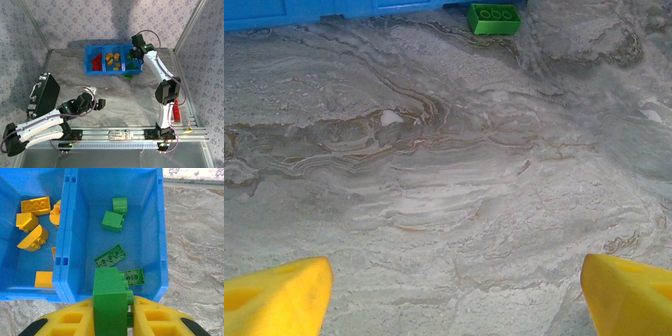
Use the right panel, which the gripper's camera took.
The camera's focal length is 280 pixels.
Would the gripper have to move left or right to meet the loose green brick @ (495, 18)? Going by the photo, right.
Using the camera on my hand, how far up or down is the loose green brick @ (495, 18) from where I point? About 9.5 cm up.
what's the forward distance to the loose green brick @ (495, 18) from the fingertips along the approach axis 32.9 cm from the fingertips.
